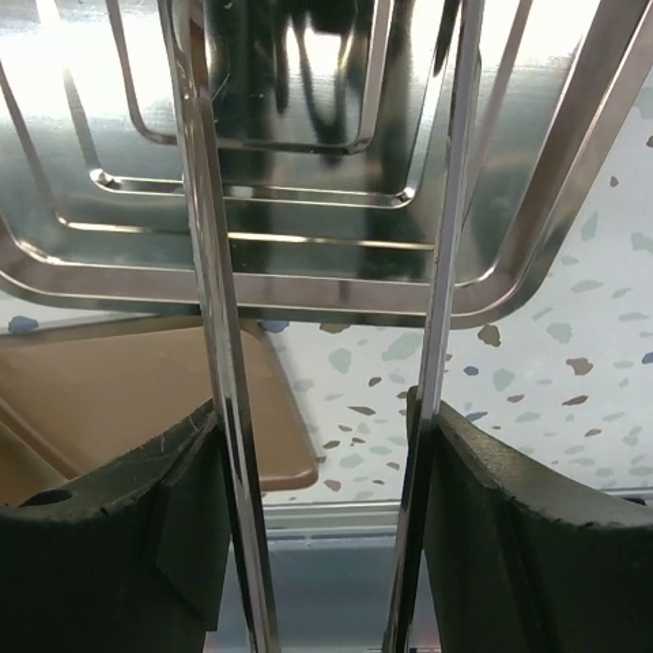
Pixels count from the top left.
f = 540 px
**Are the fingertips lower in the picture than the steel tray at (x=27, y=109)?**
yes

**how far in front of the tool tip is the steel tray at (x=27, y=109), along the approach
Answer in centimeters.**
10.5

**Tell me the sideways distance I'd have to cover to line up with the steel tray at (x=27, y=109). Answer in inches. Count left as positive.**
4.3

